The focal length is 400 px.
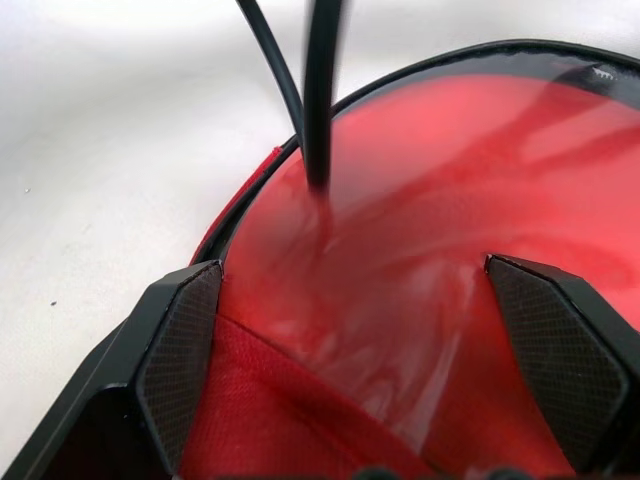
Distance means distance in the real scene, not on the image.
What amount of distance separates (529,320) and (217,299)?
70mm

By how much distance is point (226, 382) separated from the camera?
8.7cm

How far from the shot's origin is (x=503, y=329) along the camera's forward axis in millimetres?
94

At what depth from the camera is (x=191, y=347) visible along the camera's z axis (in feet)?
0.256

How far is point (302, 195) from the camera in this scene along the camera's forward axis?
11.2 cm

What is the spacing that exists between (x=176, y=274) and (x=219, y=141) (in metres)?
0.082

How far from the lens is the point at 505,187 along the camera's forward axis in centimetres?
11.4

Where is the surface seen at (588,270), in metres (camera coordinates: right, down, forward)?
(0.070, 0.008, 0.101)

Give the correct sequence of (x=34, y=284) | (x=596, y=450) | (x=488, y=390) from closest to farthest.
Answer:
(x=596, y=450) < (x=488, y=390) < (x=34, y=284)

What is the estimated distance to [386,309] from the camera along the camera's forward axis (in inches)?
3.83

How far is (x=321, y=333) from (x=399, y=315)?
20mm

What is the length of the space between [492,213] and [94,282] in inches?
4.78

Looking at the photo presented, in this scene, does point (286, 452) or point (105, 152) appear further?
point (105, 152)

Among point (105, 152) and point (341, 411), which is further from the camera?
point (105, 152)

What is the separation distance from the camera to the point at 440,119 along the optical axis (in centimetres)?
12.5

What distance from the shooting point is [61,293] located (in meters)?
0.121

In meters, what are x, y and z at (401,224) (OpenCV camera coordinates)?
(0.024, -0.004, 0.109)

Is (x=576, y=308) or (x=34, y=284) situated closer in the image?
(x=576, y=308)

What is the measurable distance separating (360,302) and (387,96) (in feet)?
0.234

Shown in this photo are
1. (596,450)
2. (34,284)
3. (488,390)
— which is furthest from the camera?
(34,284)

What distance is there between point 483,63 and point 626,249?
8.4 centimetres

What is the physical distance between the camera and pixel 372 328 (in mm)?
95

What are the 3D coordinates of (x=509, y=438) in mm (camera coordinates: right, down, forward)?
(40, 41, 80)
